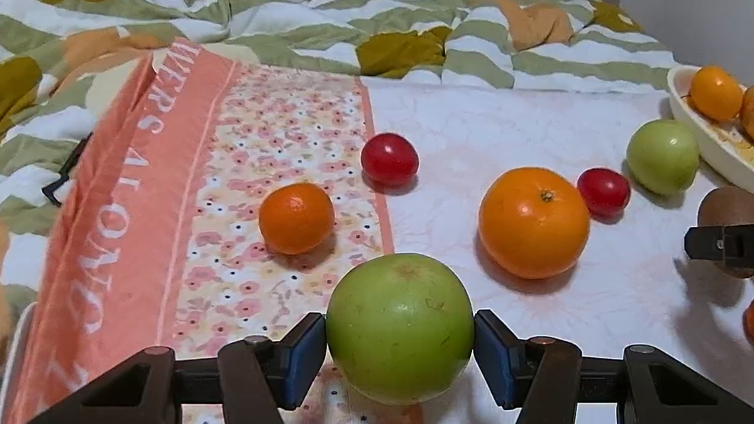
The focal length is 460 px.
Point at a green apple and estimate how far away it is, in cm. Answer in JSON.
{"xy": [399, 328], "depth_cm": 13.1}
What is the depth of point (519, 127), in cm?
32.3
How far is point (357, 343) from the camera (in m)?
0.135
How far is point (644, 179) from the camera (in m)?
0.279
